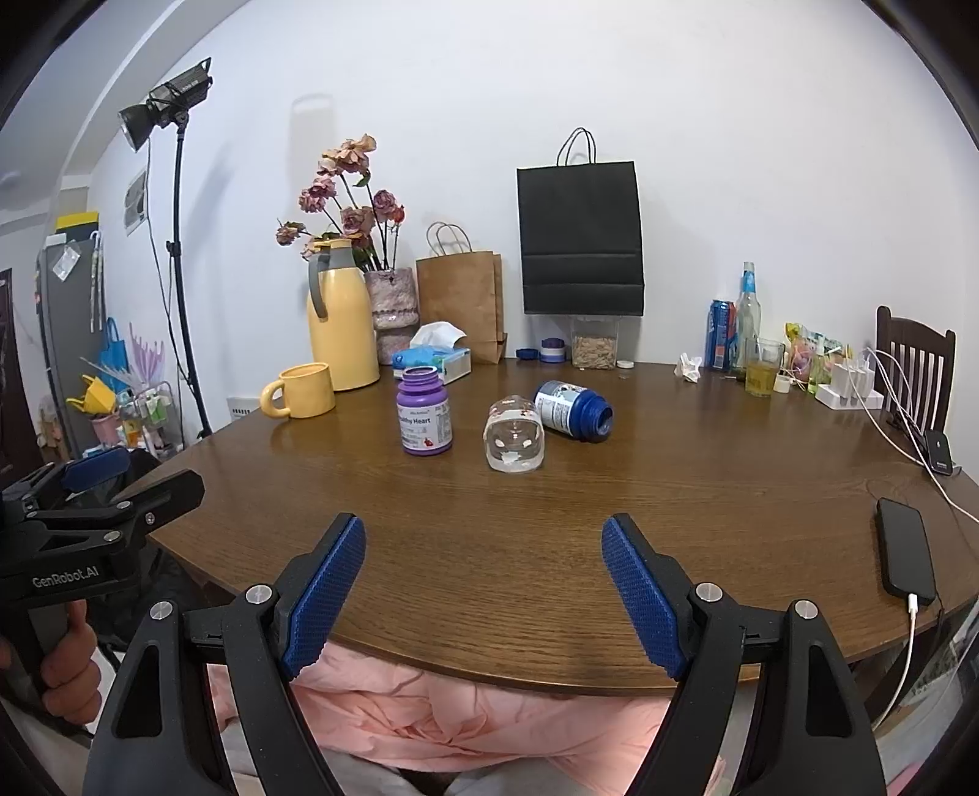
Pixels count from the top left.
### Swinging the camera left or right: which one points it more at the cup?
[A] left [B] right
B

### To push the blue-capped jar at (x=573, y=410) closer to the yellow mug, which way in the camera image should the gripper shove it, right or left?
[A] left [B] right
A

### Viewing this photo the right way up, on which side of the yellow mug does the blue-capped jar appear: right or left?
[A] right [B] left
A

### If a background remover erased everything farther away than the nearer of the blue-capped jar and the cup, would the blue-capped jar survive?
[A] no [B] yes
B

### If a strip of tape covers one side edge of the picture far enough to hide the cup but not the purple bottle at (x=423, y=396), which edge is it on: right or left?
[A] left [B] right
B

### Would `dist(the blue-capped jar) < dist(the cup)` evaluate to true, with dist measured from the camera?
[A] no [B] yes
B

